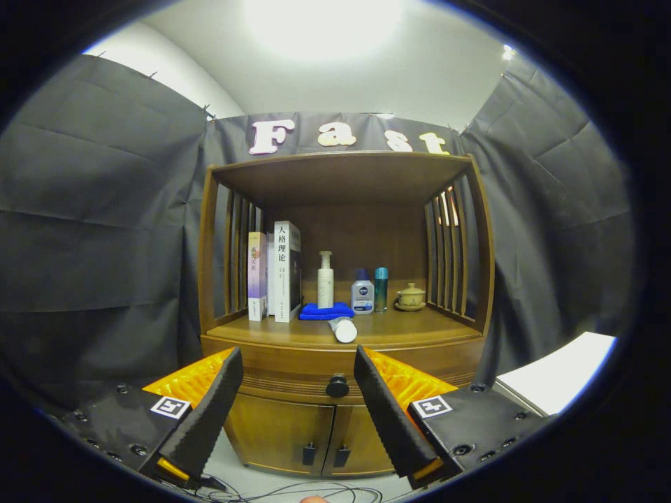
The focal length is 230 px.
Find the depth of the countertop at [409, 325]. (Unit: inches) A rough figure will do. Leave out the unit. 18
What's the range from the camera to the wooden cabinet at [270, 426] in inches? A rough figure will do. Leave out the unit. 12
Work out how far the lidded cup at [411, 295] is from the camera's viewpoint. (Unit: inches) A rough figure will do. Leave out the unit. 24
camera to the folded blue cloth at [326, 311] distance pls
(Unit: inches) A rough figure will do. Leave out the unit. 21
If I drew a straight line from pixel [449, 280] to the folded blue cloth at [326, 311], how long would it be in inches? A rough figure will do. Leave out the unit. 13
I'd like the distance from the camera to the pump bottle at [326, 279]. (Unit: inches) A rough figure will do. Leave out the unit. 24
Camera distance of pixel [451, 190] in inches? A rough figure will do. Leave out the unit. 20
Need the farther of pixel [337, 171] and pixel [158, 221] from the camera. pixel [158, 221]
